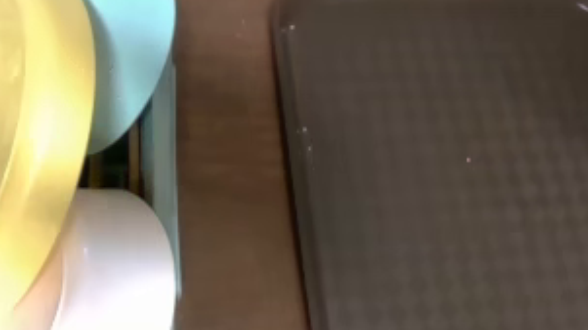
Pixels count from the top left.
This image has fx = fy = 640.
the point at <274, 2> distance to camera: 48.1 centimetres.
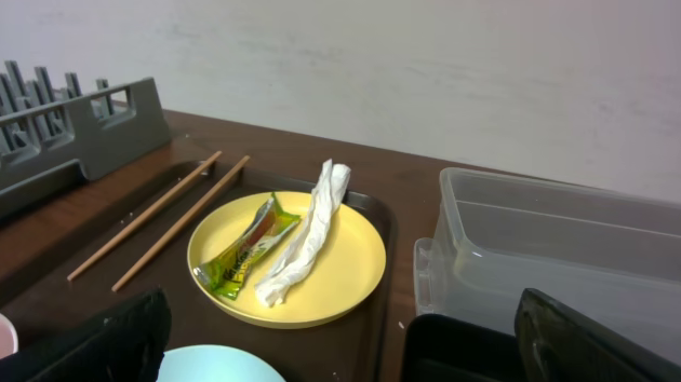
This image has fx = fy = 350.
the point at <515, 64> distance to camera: 51.3 centimetres.
